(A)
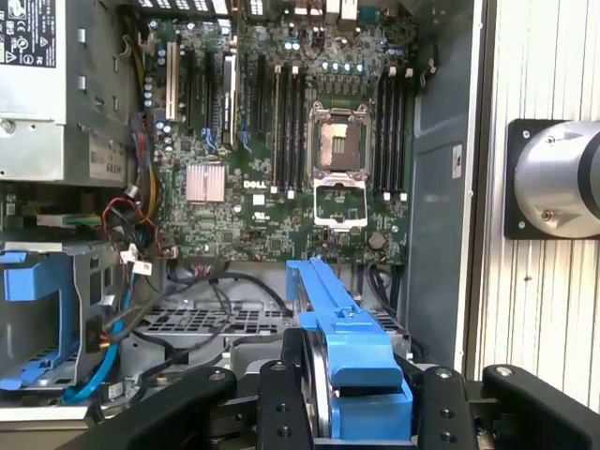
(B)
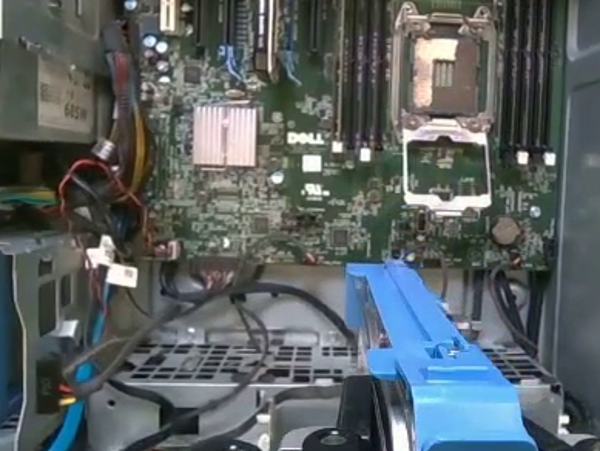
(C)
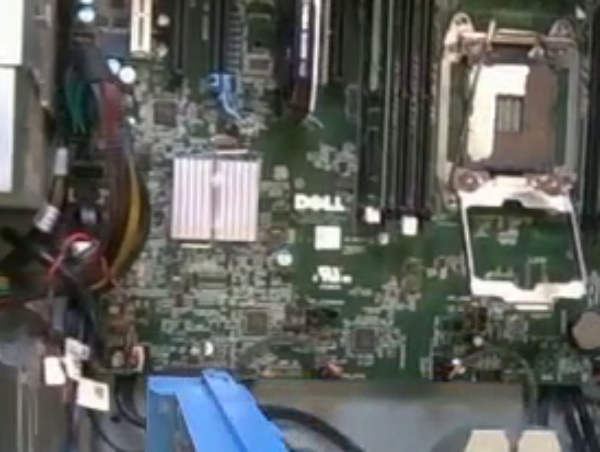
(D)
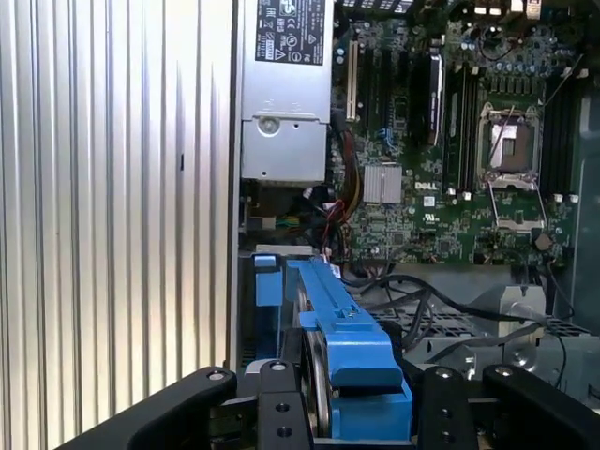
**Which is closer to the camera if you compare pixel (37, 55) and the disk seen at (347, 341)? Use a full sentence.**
Of pixel (37, 55) and the disk seen at (347, 341), the lower depth value goes to the disk seen at (347, 341).

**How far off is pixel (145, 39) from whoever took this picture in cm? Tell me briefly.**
The distance from the camera to pixel (145, 39) is 43.2 centimetres.

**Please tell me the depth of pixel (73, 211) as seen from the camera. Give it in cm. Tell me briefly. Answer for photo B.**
Measured from the camera, pixel (73, 211) is 40.5 centimetres away.

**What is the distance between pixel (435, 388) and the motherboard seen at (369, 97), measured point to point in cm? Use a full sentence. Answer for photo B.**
The 3D distance between pixel (435, 388) and the motherboard seen at (369, 97) comes to 34.7 centimetres.

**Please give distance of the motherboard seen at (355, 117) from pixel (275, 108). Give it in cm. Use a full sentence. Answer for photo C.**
The distance separating the motherboard seen at (355, 117) and pixel (275, 108) is roughly 4.4 centimetres.

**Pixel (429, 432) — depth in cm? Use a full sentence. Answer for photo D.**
The estimated depth of pixel (429, 432) from the camera is 8.1 centimetres.

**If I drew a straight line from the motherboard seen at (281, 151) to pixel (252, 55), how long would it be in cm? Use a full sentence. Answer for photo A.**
As the crow flies, the motherboard seen at (281, 151) to pixel (252, 55) is 11.9 centimetres.

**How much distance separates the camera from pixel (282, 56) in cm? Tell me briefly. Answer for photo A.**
Pixel (282, 56) sits 44.1 centimetres from the camera.

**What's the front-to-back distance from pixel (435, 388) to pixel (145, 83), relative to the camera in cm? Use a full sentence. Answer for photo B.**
The depth gap between pixel (435, 388) and the farther pixel (145, 83) is 32.1 centimetres.

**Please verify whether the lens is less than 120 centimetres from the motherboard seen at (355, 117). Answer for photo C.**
yes

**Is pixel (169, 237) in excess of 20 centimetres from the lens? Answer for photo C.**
yes

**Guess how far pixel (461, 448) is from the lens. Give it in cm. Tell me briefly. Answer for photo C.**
Measured from the camera, pixel (461, 448) is 39.5 centimetres away.

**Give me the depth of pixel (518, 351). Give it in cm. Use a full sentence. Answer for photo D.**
Relative to the camera, pixel (518, 351) sits at a depth of 37.1 centimetres.

